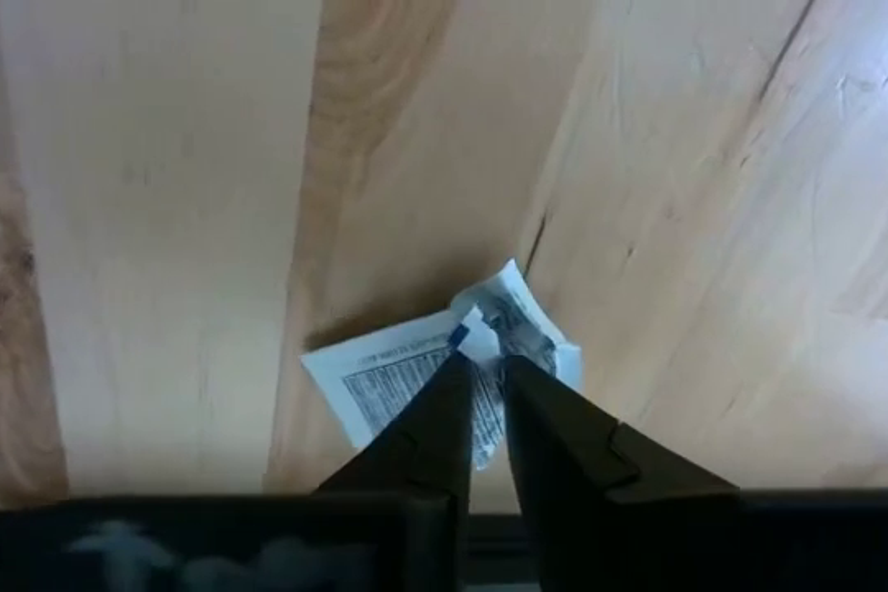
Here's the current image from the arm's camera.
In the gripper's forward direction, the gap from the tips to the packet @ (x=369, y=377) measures 0.8cm.
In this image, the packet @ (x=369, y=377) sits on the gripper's left.
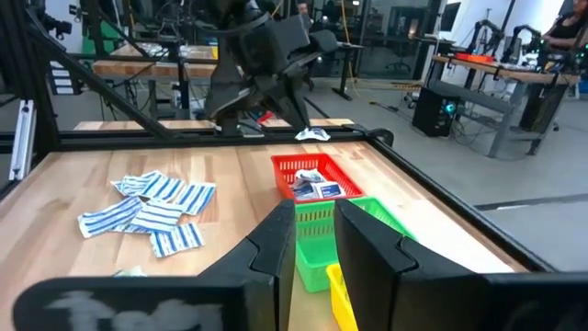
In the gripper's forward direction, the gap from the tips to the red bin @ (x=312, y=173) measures 38.5cm.
